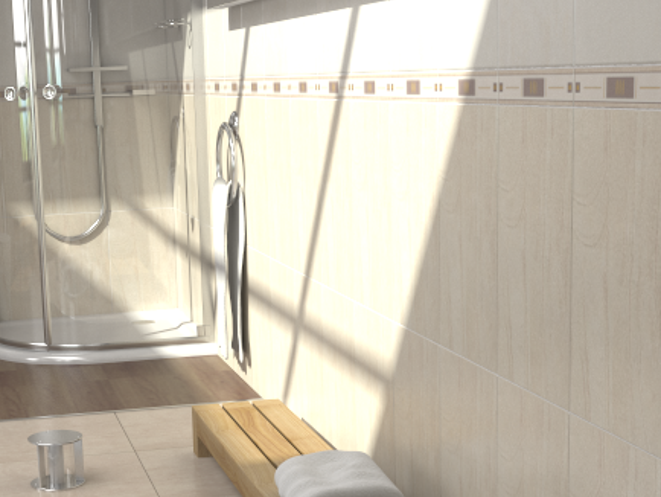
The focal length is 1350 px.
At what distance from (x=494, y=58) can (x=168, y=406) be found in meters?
2.26

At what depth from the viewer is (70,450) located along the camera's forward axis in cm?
358

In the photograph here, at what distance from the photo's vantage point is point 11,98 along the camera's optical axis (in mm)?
5065

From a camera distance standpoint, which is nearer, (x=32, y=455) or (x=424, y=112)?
(x=424, y=112)

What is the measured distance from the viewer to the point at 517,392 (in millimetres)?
2507

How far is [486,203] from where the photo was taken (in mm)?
2602

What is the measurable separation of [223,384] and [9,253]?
1098 mm

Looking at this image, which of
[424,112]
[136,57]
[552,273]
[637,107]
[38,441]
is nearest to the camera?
[637,107]

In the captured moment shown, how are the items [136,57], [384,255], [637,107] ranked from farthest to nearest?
[136,57] > [384,255] > [637,107]

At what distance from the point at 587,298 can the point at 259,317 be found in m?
2.39

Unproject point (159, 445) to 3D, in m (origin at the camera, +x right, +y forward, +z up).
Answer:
(-0.51, 3.98, -0.59)

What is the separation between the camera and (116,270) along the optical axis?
17.0ft

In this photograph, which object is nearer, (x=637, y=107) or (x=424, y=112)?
(x=637, y=107)

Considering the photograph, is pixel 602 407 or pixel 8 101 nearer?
pixel 602 407

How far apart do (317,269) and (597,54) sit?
1.72 meters

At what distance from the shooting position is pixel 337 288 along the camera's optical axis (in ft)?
11.8

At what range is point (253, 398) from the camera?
14.9ft

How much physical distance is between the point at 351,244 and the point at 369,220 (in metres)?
0.17

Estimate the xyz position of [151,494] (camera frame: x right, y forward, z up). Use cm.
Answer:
(-47, 350, -65)

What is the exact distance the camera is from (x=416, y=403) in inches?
120

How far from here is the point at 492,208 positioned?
2574 mm

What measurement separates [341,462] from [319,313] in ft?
2.74

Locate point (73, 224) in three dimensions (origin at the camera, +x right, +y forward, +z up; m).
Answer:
(-0.98, 5.12, 0.09)
